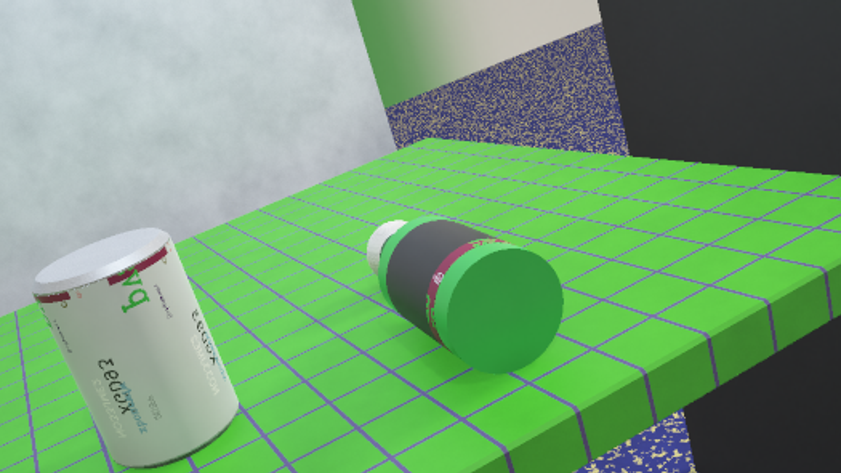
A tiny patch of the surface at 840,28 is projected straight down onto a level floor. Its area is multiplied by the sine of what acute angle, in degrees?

0

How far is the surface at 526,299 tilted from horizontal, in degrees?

90

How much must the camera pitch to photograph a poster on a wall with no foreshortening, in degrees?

18

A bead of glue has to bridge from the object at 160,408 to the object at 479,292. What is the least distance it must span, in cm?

9.8

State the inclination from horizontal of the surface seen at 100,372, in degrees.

90

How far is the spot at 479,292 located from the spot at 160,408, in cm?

16.9

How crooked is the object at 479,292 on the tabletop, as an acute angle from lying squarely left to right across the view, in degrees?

67

